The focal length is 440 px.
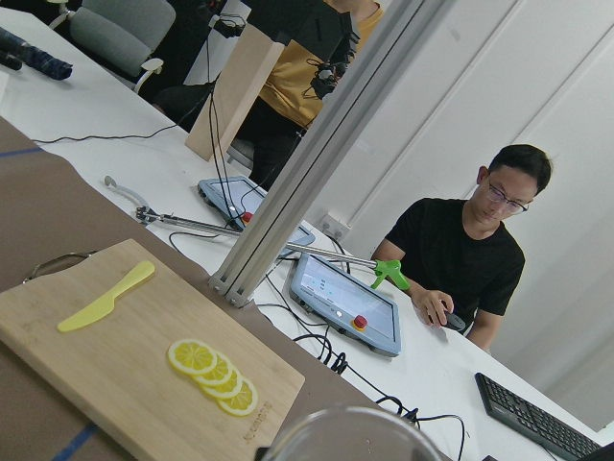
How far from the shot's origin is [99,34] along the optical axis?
7.440 feet

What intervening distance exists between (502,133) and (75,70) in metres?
1.955

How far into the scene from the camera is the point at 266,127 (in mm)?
1693

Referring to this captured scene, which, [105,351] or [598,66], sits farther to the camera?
[598,66]

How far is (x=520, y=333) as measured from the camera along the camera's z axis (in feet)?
8.459

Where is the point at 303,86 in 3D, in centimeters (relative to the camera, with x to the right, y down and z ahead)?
(-1.6, -52.1, 162.9)

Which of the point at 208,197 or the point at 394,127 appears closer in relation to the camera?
the point at 208,197

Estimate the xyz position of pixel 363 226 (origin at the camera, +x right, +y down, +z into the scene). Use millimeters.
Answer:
(326, -17, 2628)

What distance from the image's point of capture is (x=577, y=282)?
95.08 inches

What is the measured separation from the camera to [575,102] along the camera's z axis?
2.166 m

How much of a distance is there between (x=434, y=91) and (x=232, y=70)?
1.408 metres

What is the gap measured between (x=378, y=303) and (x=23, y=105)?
967 millimetres

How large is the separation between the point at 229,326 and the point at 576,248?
2.327 metres

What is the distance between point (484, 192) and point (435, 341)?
0.533 meters

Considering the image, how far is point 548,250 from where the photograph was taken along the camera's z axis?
7.897ft

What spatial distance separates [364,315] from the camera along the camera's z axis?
1056 millimetres

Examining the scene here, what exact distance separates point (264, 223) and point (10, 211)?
338 millimetres

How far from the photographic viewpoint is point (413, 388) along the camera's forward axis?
981 millimetres

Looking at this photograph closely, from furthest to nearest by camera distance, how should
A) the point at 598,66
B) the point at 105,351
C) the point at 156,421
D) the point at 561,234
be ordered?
the point at 561,234 → the point at 598,66 → the point at 105,351 → the point at 156,421

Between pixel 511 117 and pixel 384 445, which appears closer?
pixel 384 445

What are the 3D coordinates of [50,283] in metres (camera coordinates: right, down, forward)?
(-0.298, 0.063, 0.513)

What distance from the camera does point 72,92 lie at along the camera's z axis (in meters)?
1.189

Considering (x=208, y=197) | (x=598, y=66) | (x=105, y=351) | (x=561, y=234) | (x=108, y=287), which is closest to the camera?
(x=105, y=351)
